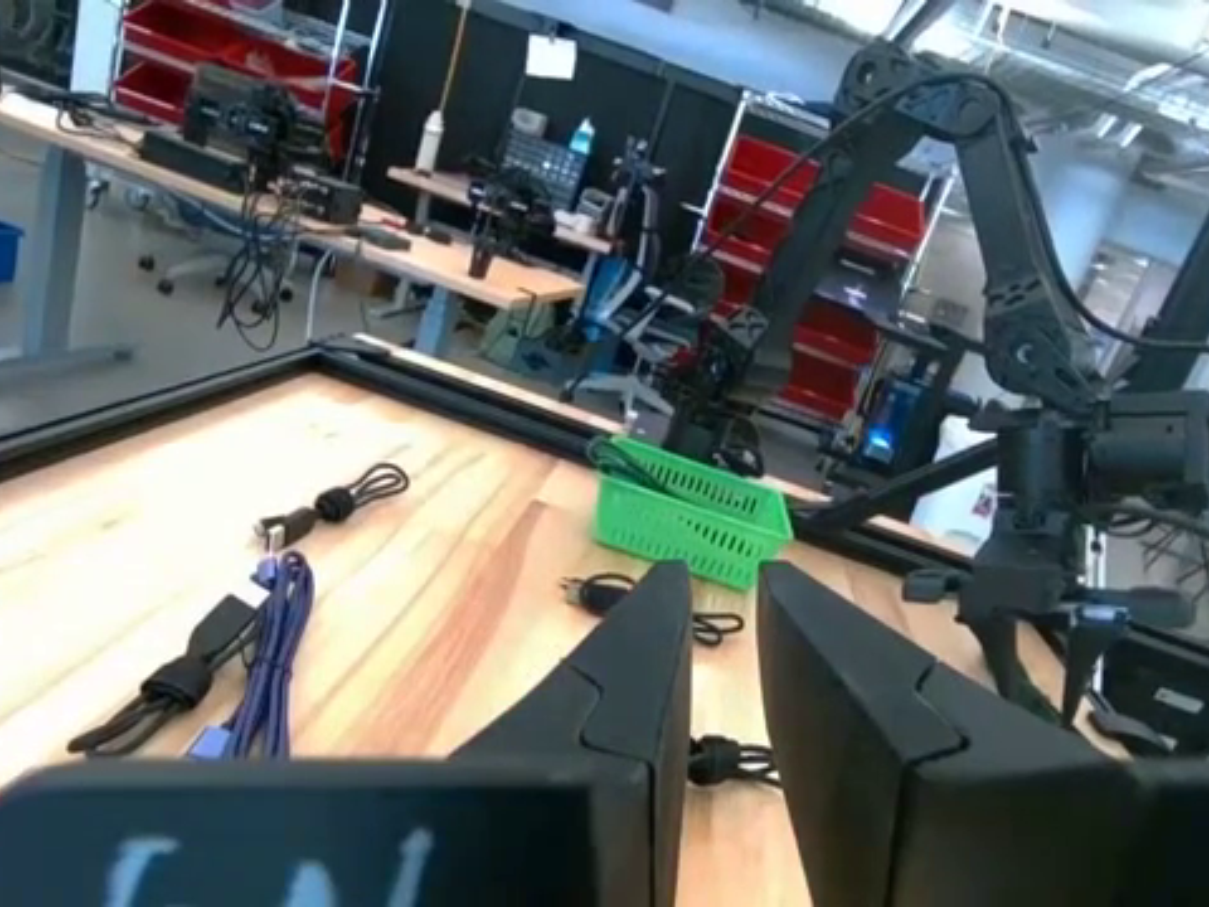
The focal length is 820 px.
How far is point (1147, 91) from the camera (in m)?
4.571
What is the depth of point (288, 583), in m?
0.411
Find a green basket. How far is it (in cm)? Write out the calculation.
Location: (716, 527)
Edge pixels: (601, 486), (782, 547)
Size in pixels = √((782 - 601)² + (547 - 486)²) = 191 px
Real size ≈ 14.0 cm
Distance from the camera = focal length × real size / size in pixels = 820 × 14.0 / 191 = 60.1 cm
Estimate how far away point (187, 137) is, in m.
2.117
